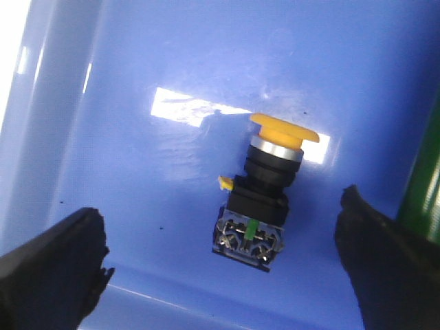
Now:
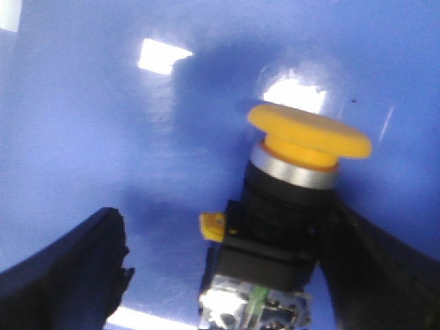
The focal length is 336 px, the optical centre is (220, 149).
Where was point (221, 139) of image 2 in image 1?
[223, 137]
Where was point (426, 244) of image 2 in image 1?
hidden
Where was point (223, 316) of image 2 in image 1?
[222, 240]
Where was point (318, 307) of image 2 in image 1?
[287, 253]
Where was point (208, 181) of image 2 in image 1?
[214, 163]
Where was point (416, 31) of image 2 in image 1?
[341, 72]
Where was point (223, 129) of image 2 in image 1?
[224, 130]
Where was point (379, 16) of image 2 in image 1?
[318, 63]
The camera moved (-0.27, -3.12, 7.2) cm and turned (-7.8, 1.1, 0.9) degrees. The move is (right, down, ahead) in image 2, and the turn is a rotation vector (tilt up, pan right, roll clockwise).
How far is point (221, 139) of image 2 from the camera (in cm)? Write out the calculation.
Match in image 1: (223, 137)
Lens distortion: small
Corrected for the turn = (223, 137) rotated by (7.8, -1.1, -0.9) degrees = (216, 91)
Shift in y = 91 − 139 = -48 px
Pixels from centre = 91 − 149 = -58 px
Depth = (focal length × move down − pixels from centre × move ahead) ÷ shift = (336 × (-3.12) − (-58) × 7.2) ÷ (-48) = (-1048.32 − (-417.6)) ÷ (-48) = -630.72 ÷ (-48) = 13.1 cm
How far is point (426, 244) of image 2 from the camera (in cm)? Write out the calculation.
Match in image 1: hidden, so can't triangulate
Depth by eye ≈ 13.3 cm
